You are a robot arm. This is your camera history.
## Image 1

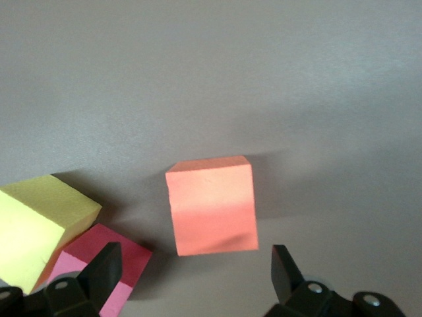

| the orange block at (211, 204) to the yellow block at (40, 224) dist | 0.125 metres |
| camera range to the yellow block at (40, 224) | 0.183 metres |
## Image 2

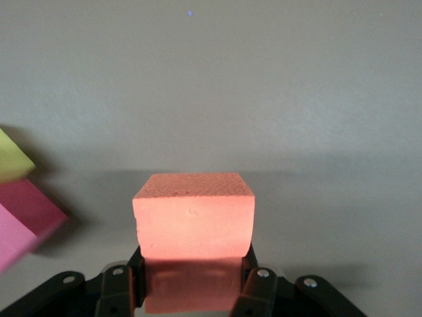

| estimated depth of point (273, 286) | 0.106 metres |
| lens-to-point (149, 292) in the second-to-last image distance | 0.251 metres |
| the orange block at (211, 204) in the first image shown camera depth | 0.178 metres |
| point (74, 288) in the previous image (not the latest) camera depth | 0.102 metres |
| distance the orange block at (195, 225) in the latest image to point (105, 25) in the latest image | 0.246 metres |
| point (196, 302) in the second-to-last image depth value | 0.251 metres |
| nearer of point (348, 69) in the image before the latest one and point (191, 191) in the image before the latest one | Point (191, 191) in the image before the latest one |
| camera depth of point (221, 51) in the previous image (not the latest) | 0.222 metres |
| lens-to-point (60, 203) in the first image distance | 0.207 metres |
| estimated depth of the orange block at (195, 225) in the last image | 0.122 metres |
